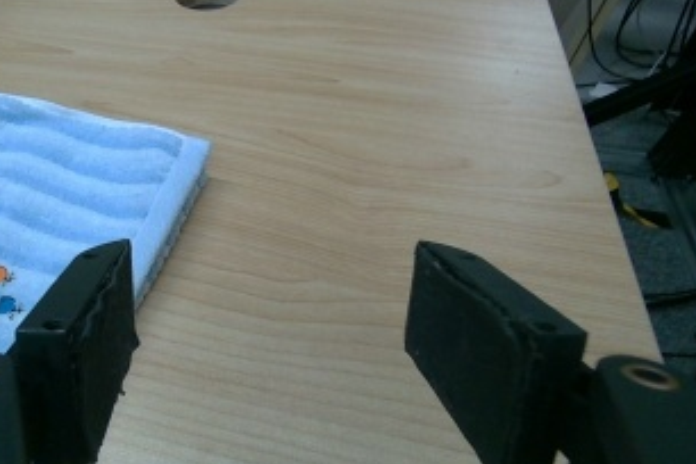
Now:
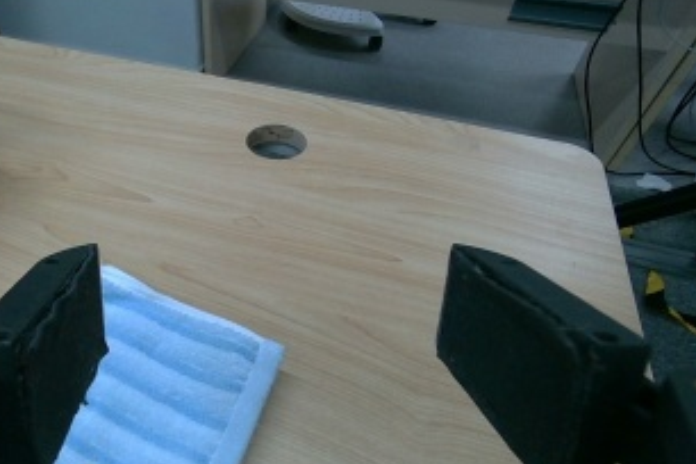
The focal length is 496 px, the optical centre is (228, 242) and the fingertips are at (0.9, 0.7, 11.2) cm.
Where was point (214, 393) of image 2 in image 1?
[135, 188]
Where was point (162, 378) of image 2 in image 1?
[80, 185]
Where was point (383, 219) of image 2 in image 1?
[320, 50]
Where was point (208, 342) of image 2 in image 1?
[128, 147]
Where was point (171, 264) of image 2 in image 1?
[94, 102]
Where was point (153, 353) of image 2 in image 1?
[69, 164]
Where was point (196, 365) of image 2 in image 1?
[116, 168]
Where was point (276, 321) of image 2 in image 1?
[204, 133]
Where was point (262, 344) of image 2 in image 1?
[186, 140]
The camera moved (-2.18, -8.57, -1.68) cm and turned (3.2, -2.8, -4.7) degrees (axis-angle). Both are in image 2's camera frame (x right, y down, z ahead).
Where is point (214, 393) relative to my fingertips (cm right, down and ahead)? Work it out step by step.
Same point in image 1: (135, 188)
Lens distortion: small
Without the rotation = (135, 188) rotated by (-3.2, 2.8, 4.7) degrees = (164, 210)
Shift in y = 210 - 393 = -183 px
Pixels from centre = 210 - 242 = -32 px
Depth = (focal length * move down - pixels from centre * move ahead) / shift = (496 * (-8.57) - (-32) * (-1.68)) / (-183) = (-4250.72 - 53.76) / (-183) = -4304.48 / (-183) = 23.5 cm
Right of the camera = (x - centre x) * depth / focal length = (214 - 228) * 23.5 / 496 = -0.7 cm
Down from the camera = (y - centre y) * depth / focal length = (393 - 242) * 23.5 / 496 = 7.2 cm
From the fingertips = (right, down, depth) - fingertips = (-0.7, 7.2, 23.5) - (0.9, 0.7, 11.2) = (-1.6, 6.5, 12.3) cm
If I closed now, would that point be between the fingertips? no
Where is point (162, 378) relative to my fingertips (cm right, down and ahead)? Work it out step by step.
Same point in image 1: (80, 185)
Lens distortion: small
Without the rotation = (80, 185) rotated by (-3.2, 2.8, 4.7) degrees = (111, 203)
Shift in y = 203 - 378 = -175 px
Pixels from centre = 203 - 242 = -39 px
Depth = (focal length * move down - pixels from centre * move ahead) / shift = (496 * (-8.57) - (-39) * (-1.68)) / (-175) = (-4250.72 - 65.52) / (-175) = -4316.24 / (-175) = 24.7 cm
Right of the camera = (x - centre x) * depth / focal length = (162 - 228) * 24.7 / 496 = -3.3 cm
Down from the camera = (y - centre y) * depth / focal length = (378 - 242) * 24.7 / 496 = 6.8 cm
From the fingertips = (right, down, depth) - fingertips = (-3.3, 6.8, 24.7) - (0.9, 0.7, 11.2) = (-4.2, 6.1, 13.5) cm
If I closed now, would that point be between the fingertips? no
